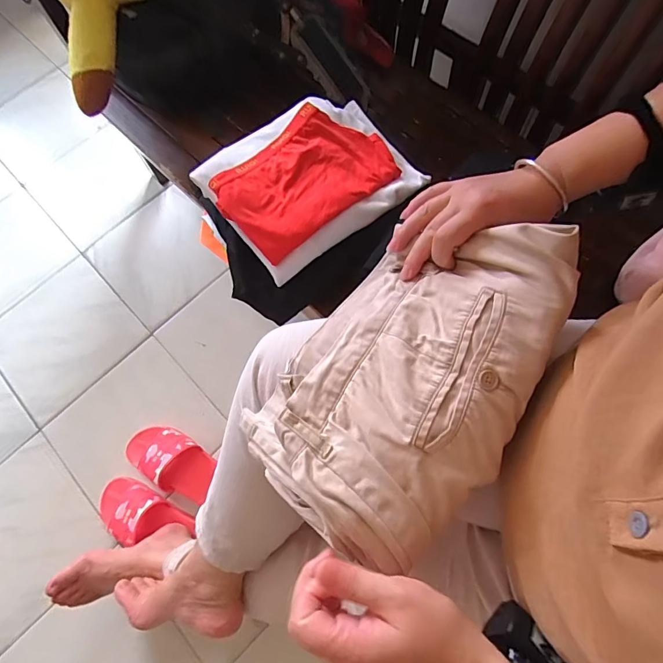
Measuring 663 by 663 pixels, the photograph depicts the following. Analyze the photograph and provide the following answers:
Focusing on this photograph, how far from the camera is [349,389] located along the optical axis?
359 mm

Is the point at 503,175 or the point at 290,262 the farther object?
the point at 290,262

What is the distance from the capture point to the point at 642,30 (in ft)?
1.976

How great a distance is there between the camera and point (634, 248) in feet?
2.088

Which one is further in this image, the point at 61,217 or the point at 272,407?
the point at 61,217

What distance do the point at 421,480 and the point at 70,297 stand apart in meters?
0.979

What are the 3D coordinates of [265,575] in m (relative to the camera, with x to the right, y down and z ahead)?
(-0.097, 0.361, 0.633)

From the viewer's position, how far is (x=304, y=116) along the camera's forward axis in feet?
1.876

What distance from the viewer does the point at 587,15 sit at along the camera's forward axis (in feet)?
1.978

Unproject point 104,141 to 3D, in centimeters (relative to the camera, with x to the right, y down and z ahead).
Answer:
(-60.7, -50.6, 114.0)

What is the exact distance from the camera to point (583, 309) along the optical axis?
2.144ft

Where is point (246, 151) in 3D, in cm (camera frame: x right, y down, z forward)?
(-11.4, -24.1, 57.3)

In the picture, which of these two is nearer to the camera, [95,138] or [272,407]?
[272,407]

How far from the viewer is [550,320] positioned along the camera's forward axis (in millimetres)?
323

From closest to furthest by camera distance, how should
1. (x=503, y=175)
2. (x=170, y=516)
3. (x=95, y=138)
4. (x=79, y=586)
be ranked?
(x=503, y=175), (x=79, y=586), (x=170, y=516), (x=95, y=138)

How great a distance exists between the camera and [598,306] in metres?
0.649

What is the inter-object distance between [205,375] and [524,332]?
73.1 centimetres

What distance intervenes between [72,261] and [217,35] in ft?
2.138

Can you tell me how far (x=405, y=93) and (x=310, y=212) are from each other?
16.57 inches

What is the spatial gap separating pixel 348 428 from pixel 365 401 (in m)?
0.027

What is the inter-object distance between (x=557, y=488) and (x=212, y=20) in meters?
0.771

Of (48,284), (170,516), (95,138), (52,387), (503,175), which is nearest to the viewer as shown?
(503,175)

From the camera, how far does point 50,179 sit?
1.137 m
